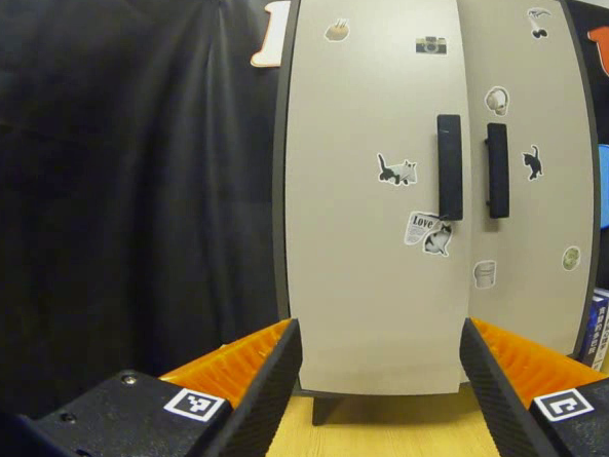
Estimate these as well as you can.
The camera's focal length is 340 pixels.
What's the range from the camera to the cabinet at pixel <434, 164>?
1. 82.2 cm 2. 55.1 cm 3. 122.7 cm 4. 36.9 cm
4
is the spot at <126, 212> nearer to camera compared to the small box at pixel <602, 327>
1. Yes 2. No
2
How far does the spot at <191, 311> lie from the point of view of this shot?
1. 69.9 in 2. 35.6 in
2
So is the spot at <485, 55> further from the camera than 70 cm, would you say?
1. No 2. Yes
1
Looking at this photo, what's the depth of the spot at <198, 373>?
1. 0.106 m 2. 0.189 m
1
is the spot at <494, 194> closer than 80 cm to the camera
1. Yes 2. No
1
